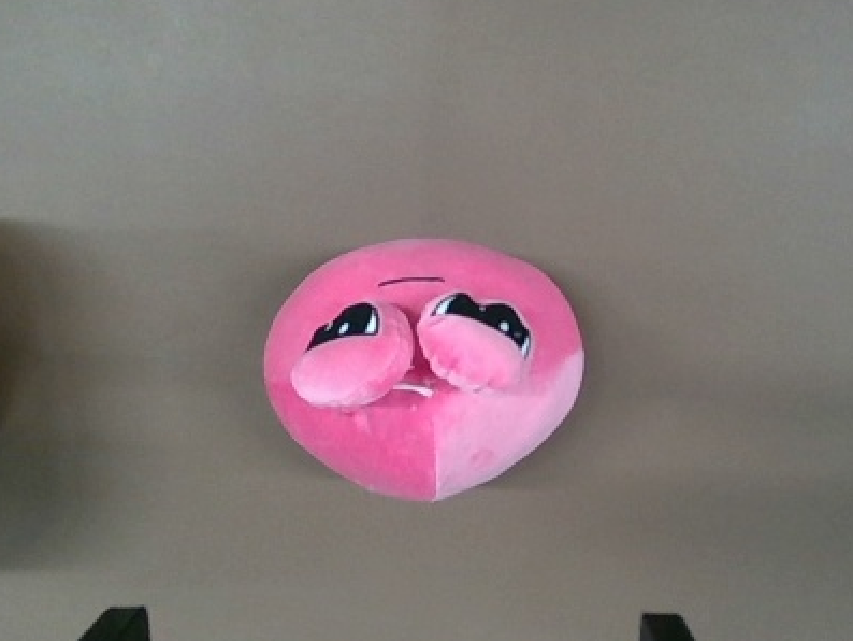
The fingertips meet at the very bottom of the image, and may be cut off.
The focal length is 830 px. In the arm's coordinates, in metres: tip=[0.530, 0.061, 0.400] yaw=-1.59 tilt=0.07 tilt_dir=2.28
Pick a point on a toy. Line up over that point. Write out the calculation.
Toy: at (422, 362)
Where the gripper would land: (454, 387)
Error right in the picture ≈ -0.017 m
Error up in the picture ≈ 0.007 m
Picture right, in the arm's axes = (cos(yaw), sin(yaw)) = (cos(-1.59), sin(-1.59)) = (-0.019, -1.000)
Picture up, in the arm's axes = (-sin(yaw), cos(yaw)) = (1.000, -0.019)
Move = error right × picture right + error up × picture up = -0.017 × (-0.019, -1.000) + 0.007 × (1.000, -0.019) = (0.007, 0.017) m
Goal = tip + move = (0.530, 0.061) + (0.007, 0.017) = (0.537, 0.078) m
Distance to move = √(0.007² + 0.017²) = 0.018 m
Lined up before the move (within 0.02 m)? 0.018 < 0.02, so yes
